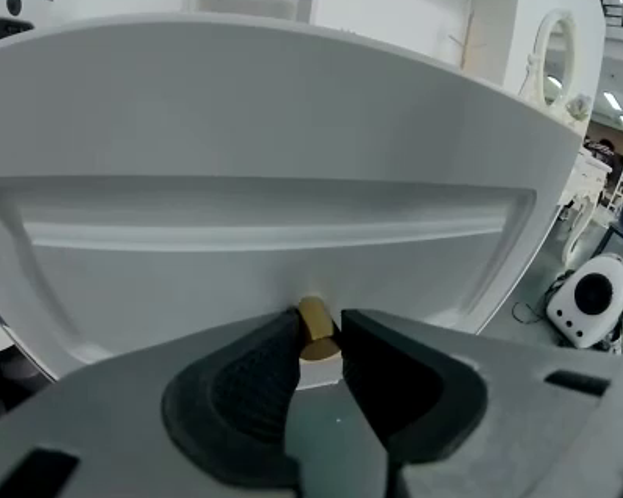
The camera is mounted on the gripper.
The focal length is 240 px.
Euclidean distance the surface at (207, 166) to the small brass knob at (313, 323): 80 mm
the small brass knob at (313, 323) depth value: 108 mm
greater camera distance (the surface at (166, 110), the surface at (196, 304)): the surface at (196, 304)
the surface at (216, 130) camera range: 67 mm
the surface at (301, 210) range from camera: 98 mm
